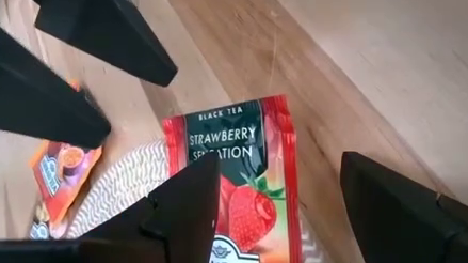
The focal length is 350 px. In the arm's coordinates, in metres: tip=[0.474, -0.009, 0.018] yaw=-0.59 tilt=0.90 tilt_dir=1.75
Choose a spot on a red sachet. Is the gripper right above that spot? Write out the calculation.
Red sachet: at (245, 192)
Going straight down, the gripper lands at: (298, 163)
Gap right in the image ≈ -0.019 m
Gap up in the image ≈ -0.009 m
Image right, in the arm's axes = (cos(yaw), sin(yaw)) = (cos(-0.59), sin(-0.59)) = (0.831, -0.556)
Image up, in the arm's axes = (-sin(yaw), cos(yaw)) = (0.556, 0.831)
Move = gap right · image right + gap up · image up = -0.019 · (0.831, -0.556) + (-0.009) · (0.556, 0.831) = (-0.021, 0.003) m
Target = tip + move = (0.474, -0.009) + (-0.021, 0.003) = (0.453, -0.006) m
Length of the move = √((-0.021)² + 0.003²) = 0.021 m
Lined up (within 0.02 m)? 0.021 ≥ 0.02, so no
